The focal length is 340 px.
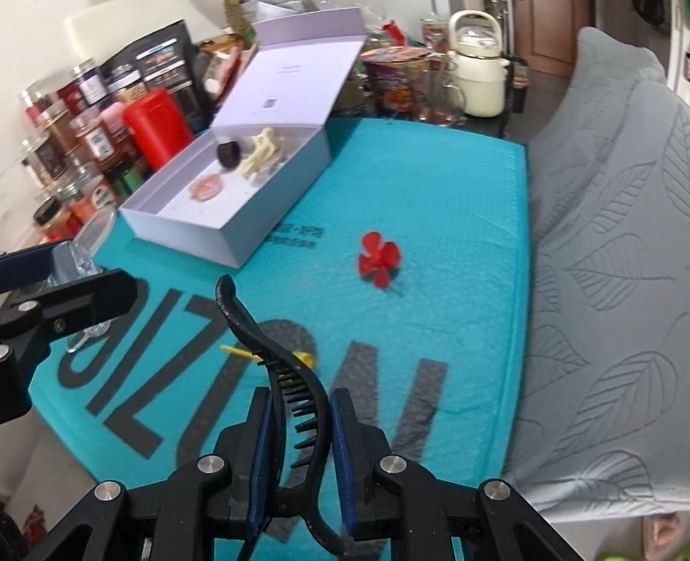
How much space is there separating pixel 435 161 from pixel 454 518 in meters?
0.441

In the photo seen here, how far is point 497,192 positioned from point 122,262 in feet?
1.672

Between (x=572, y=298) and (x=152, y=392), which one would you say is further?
(x=572, y=298)

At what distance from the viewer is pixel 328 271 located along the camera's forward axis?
344 millimetres

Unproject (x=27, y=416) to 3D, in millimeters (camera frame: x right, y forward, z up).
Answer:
(-778, 524, -327)

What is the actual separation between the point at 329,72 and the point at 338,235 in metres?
0.291

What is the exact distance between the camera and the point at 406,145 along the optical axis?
0.465 meters

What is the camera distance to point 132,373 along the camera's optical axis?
29.3 cm

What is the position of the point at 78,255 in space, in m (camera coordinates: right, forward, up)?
(-0.122, 0.123, 0.014)

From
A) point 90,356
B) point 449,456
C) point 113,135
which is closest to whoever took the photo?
point 449,456

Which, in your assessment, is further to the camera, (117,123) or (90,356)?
(117,123)

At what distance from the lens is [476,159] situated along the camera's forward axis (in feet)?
1.377

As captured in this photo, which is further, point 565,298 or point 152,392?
point 565,298

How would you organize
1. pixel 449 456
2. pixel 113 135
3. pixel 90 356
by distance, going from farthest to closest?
pixel 113 135 > pixel 90 356 > pixel 449 456

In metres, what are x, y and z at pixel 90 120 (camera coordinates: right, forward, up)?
(-0.422, 0.424, 0.290)

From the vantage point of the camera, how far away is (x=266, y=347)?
115mm

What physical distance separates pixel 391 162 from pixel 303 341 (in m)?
0.282

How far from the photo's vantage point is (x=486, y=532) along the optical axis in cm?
5.2

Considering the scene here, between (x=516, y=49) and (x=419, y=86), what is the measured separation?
3614 mm

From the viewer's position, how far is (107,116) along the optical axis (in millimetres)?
483

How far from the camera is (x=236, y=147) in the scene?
508 millimetres

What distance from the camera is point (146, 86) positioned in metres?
0.530

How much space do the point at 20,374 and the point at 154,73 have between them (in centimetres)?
70.5
